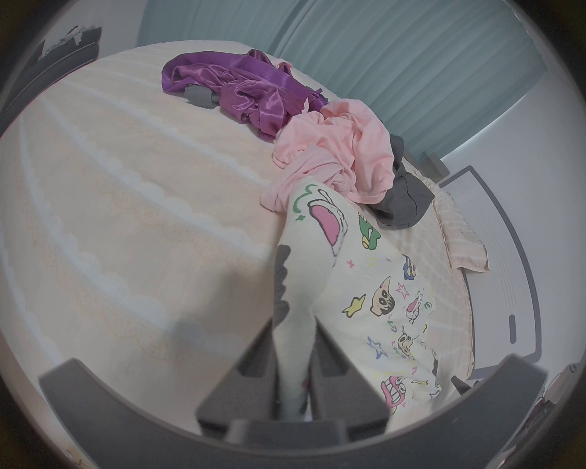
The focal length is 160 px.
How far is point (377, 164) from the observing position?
8.02 inches

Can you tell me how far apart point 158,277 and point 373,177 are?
26.7 cm

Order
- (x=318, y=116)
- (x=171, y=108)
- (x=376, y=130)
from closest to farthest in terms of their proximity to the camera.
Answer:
(x=171, y=108), (x=376, y=130), (x=318, y=116)

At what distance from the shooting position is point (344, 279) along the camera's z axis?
11.0 centimetres

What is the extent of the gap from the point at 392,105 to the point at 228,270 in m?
1.614

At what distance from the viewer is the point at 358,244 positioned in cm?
12.7

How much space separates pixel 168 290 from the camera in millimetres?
86

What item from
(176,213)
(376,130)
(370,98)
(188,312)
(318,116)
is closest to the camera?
(188,312)

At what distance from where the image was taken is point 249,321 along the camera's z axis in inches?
4.13

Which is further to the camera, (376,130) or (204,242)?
(376,130)

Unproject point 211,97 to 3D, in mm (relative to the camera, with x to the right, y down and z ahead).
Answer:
(-116, -195, 164)

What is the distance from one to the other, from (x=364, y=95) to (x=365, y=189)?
4.423ft

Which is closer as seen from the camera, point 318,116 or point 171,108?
point 171,108

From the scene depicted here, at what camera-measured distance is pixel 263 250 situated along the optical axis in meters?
0.136

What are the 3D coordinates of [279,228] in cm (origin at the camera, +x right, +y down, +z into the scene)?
(-1.3, -0.6, 15.4)

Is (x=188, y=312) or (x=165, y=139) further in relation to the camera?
(x=165, y=139)

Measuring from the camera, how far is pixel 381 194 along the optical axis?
0.210m

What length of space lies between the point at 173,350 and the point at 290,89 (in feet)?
1.069

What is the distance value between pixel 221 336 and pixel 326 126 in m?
0.274

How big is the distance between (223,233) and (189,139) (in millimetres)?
124

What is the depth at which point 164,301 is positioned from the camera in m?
0.082

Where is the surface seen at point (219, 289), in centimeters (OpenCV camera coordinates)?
(-5.3, 3.9, 10.4)

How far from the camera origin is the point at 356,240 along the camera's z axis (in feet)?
0.413
